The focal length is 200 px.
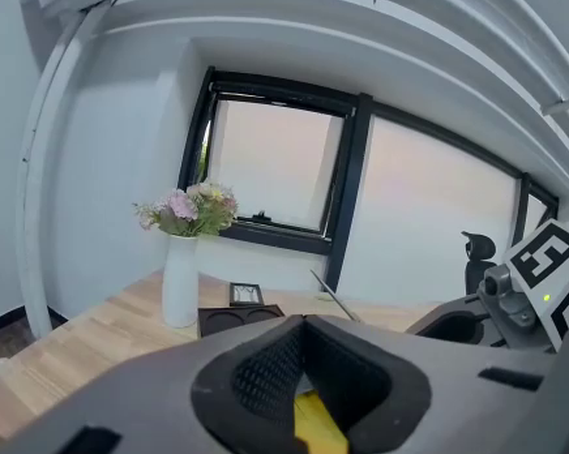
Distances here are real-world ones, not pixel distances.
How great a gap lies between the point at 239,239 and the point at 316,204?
0.514m

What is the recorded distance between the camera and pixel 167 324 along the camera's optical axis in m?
0.441

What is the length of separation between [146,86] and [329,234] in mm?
1208

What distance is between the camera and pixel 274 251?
3.708 ft

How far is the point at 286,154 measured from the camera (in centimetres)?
115.3

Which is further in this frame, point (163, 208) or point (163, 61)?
point (163, 61)

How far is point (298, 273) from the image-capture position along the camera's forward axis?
45.04 inches

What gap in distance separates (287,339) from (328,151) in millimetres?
1200

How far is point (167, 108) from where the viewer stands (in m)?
0.740

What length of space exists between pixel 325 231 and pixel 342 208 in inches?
6.90

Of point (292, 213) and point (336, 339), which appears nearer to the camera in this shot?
point (336, 339)

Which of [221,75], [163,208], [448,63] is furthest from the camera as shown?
[221,75]

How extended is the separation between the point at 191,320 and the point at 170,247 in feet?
0.641

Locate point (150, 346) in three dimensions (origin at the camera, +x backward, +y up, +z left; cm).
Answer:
(-35.6, -26.2, 29.6)

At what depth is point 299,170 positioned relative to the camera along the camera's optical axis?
117.1 centimetres

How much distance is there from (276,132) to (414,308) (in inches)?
47.15

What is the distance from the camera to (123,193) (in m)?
0.765

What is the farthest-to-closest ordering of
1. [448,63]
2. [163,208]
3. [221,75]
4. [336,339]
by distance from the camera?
[221,75], [448,63], [163,208], [336,339]

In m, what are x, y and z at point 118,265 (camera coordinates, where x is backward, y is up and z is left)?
(-0.806, -0.190, 0.809)

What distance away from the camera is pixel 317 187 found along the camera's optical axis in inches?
46.88

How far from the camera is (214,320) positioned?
402 millimetres

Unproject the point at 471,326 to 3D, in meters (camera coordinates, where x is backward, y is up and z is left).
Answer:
(-0.130, -0.098, -0.176)
